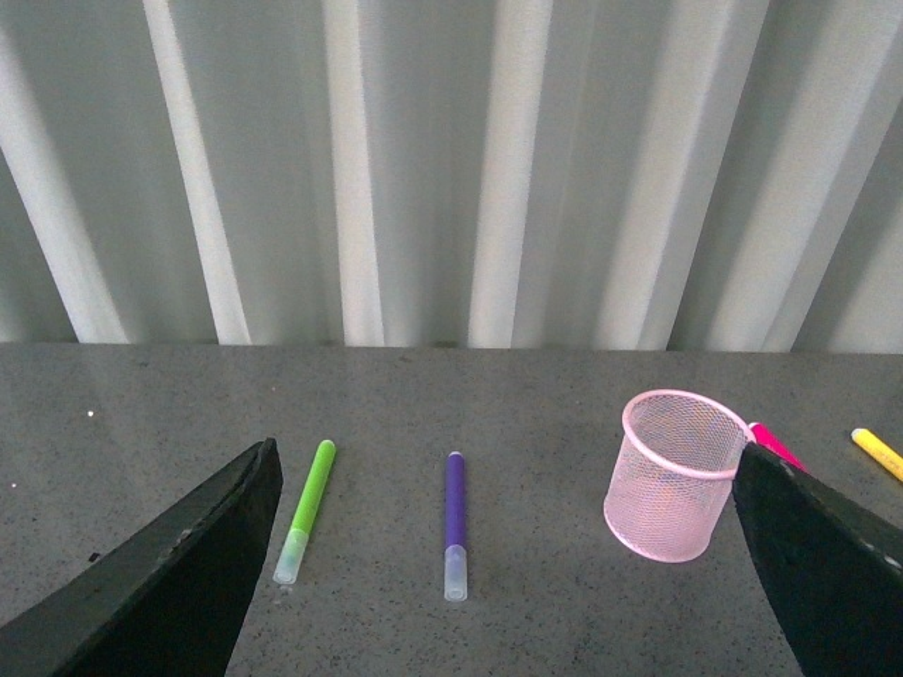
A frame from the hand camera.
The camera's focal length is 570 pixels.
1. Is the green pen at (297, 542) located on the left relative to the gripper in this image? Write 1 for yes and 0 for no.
1
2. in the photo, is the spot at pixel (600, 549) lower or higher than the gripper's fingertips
The spot at pixel (600, 549) is lower in the photo.
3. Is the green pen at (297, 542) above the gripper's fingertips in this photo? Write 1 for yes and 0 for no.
0.
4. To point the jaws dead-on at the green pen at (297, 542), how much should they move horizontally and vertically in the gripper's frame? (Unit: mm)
Move the gripper 120 millimeters left and 254 millimeters down.
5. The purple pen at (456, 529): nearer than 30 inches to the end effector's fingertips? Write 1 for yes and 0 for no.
1
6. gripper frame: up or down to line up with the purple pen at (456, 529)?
Move the gripper down.
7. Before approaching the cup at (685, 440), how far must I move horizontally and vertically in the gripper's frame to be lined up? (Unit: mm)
The alignment correction needed for the cup at (685, 440) in gripper coordinates is 175 millimeters right and 214 millimeters down.
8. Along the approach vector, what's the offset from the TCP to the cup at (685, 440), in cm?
It's 26.6 centimeters.
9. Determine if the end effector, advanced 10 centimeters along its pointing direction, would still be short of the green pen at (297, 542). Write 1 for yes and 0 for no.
1
